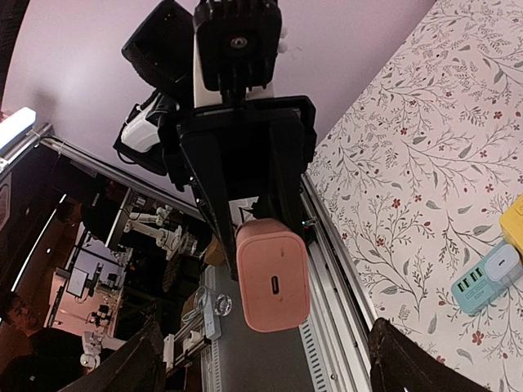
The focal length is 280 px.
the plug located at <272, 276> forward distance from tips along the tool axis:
0.020 metres.
